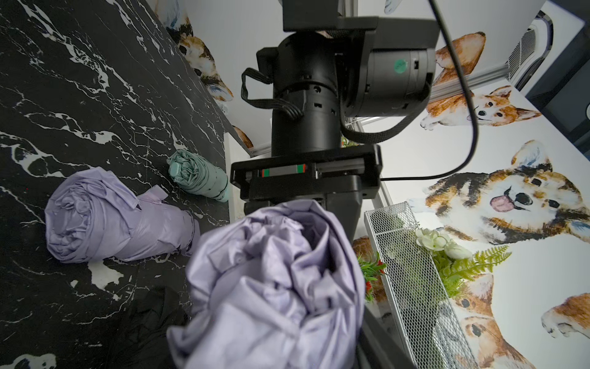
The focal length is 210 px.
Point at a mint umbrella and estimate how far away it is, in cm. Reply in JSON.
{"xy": [199, 175], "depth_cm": 33.1}
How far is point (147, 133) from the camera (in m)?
0.316
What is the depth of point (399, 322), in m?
0.438
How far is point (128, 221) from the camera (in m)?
0.199
